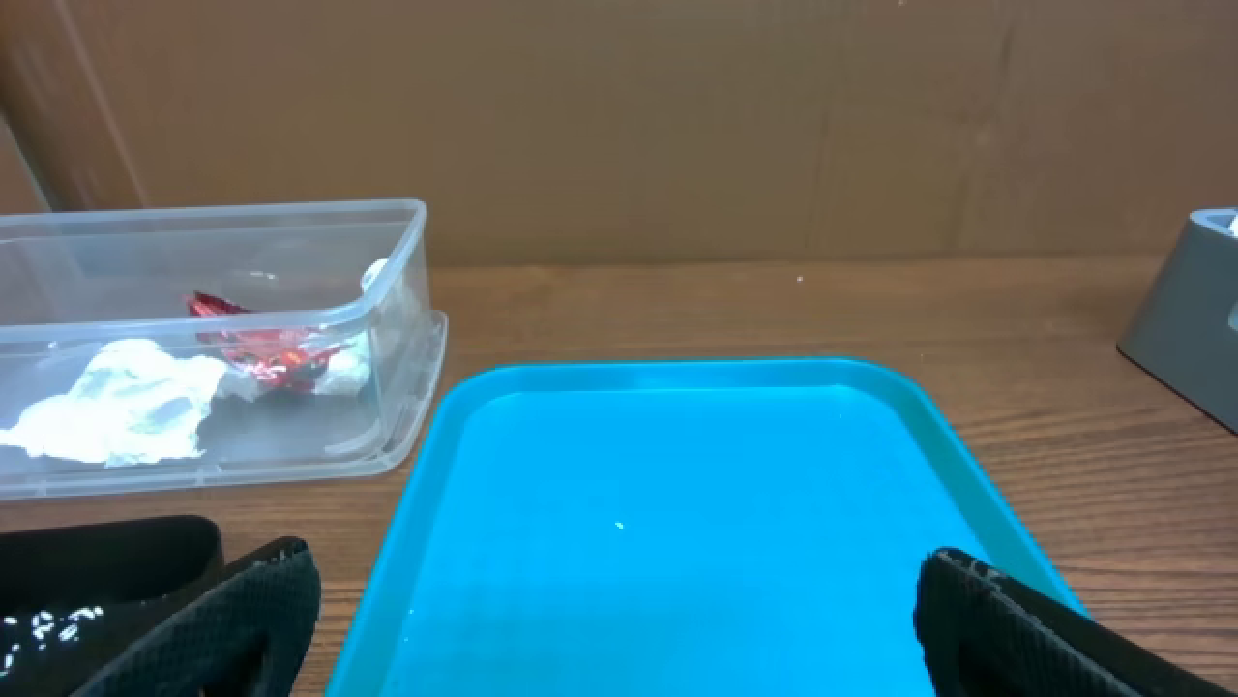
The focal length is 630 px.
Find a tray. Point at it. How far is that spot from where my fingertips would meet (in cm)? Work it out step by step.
Where the fingertips would meet: pixel (615, 573), depth ~ 9.5 cm
Tray: pixel (650, 502), depth ~ 33.3 cm
Forward = object depth - fingertip depth = 33.3 - 9.5 = 23.8 cm
Right of the fingertips ~ 1.6 cm
Down from the fingertips ~ 4.6 cm
Total distance = sqrt(forward**2 + right**2 + down**2) = sqrt(23.8**2 + 1.6**2 + 4.6**2) = 24.3 cm
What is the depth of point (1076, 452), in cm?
36.4
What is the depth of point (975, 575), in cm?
8.2
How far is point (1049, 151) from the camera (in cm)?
56.4
